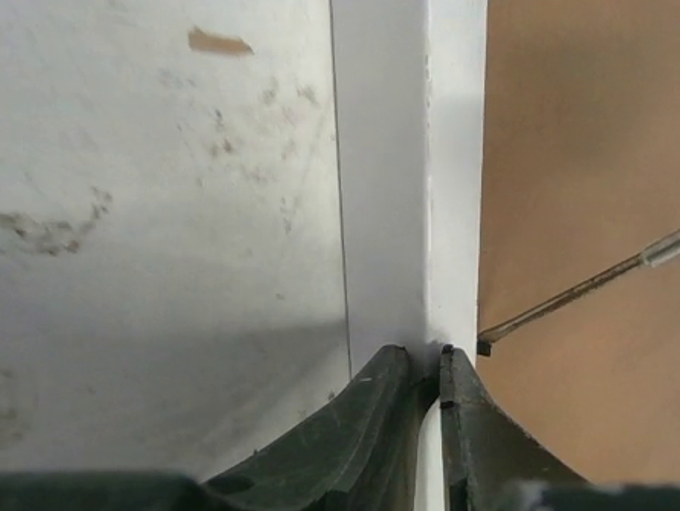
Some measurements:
Prompt: Guess how far point 74,343 is from the lens. Roughly is fine.
Response: 5 inches

Prompt: How long would a straight line from point 553,231 to point 480,8 be? Roughly is fine.
Response: 3 inches

Prompt: Which is farther away in this picture, point 553,231 or point 312,91?
Response: point 553,231

Prompt: Which of point 110,48 or point 480,8 is the shorter distance from the camera?
Response: point 110,48

Prompt: Find the distance between point 210,179 and the camera. Roughly is fine.
Response: 5 inches

Prompt: How far apart are point 210,179 and point 312,91 in real space, point to point? Roughly is fine.
Response: 1 inch

